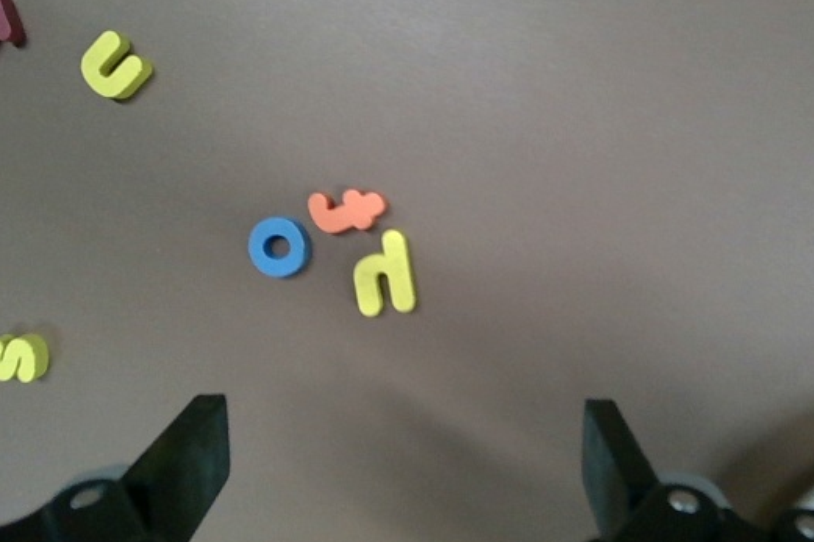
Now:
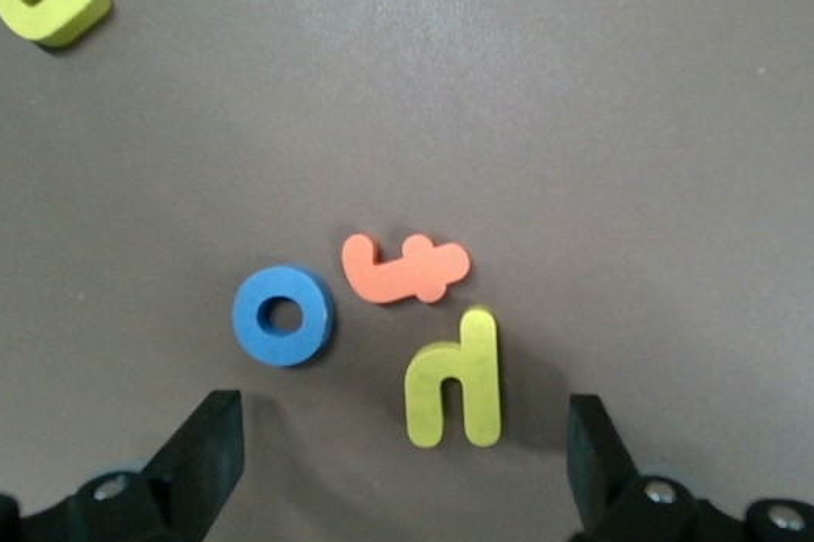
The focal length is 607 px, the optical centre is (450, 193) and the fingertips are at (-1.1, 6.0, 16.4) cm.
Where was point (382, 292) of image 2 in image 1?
[334, 226]
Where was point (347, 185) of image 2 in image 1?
[308, 164]
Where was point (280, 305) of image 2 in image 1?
[276, 240]
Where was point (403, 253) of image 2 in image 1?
[344, 201]
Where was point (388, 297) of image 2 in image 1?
[338, 229]
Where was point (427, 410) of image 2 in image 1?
[369, 294]
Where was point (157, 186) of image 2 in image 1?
[193, 178]
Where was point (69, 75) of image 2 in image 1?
[132, 115]
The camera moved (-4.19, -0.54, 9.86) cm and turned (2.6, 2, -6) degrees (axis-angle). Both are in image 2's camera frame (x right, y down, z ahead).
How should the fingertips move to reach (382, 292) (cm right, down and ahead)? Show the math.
Same point in image 1: (334, 226)
Lens distortion: small
Without the rotation = (334, 226) rotated by (-2.6, -2, 6) degrees = (307, 240)
Shift in x = 307 − 382 = -75 px
Pixels from centre = 307 − 450 = -143 px
Depth = (focal length × move right − pixels from centre × move ahead) ÷ shift = (607 × (-4.19) − (-143) × 9.86) ÷ (-75) = (-2543.33 − (-1409.98)) ÷ (-75) = -1133.35 ÷ (-75) = 15.1 cm
Right of the camera = (x − centre x) × depth ÷ focal length = (382 − 450) × 15.1 ÷ 607 = -1.7 cm
Down from the camera = (y − centre y) × depth ÷ focal length = (292 − 193) × 15.1 ÷ 607 = 2.5 cm
Offset = (right, down, depth) − fingertips = (-1.7, 2.5, 15.1) − (-1.1, 6.0, 16.4) = (-0.6, -3.5, -1.3) cm
Would closing now pinch that exact spot? no
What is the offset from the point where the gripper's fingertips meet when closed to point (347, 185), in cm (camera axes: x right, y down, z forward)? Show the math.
Same point in image 1: (308, 164)
Lens distortion: small
Without the rotation = (308, 164) rotated by (-2.6, -2, 6) degrees = (288, 175)
Shift in x = 288 − 347 = -59 px
Pixels from centre = 288 − 450 = -162 px
Depth = (focal length × move right − pixels from centre × move ahead) ÷ shift = (607 × (-4.19) − (-162) × 9.86) ÷ (-59) = (-2543.33 − (-1597.32)) ÷ (-59) = -946.01 ÷ (-59) = 16.0 cm
Right of the camera = (x − centre x) × depth ÷ focal length = (347 − 450) × 16.0 ÷ 607 = -2.7 cm
Down from the camera = (y − centre y) × depth ÷ focal length = (185 − 193) × 16.0 ÷ 607 = -0.2 cm
Offset = (right, down, depth) − fingertips = (-2.7, -0.2, 16.0) − (-1.1, 6.0, 16.4) = (-1.6, -6.2, -0.4) cm
Would closing now pinch that exact spot? no
